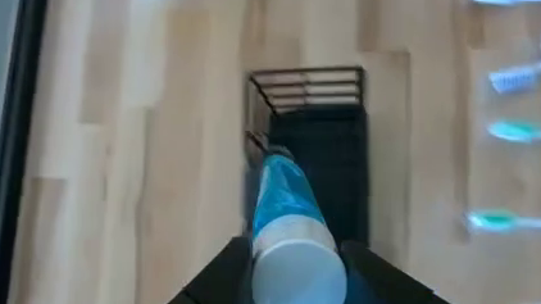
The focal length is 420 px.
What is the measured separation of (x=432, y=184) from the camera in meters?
0.361

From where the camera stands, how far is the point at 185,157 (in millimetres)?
400

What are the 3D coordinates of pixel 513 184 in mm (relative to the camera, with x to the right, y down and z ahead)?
(202, 27, 349)

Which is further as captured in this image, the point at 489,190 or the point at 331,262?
the point at 489,190

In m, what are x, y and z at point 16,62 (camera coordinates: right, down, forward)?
(-0.261, -0.092, 0.421)

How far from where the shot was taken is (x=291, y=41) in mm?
414

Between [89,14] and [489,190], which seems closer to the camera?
[489,190]

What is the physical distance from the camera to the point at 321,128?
36.4cm

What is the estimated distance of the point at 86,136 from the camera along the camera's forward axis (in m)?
0.429

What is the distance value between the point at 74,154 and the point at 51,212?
6.3 cm

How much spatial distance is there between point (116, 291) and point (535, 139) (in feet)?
1.286

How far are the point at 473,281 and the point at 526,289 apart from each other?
0.039 meters

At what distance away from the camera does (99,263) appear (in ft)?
1.266

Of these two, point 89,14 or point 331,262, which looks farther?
point 89,14

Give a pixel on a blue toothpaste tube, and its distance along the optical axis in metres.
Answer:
(287,232), 0.093 metres

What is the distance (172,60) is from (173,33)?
0.099 feet

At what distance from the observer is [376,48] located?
0.402 m

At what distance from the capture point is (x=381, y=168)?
14.61 inches
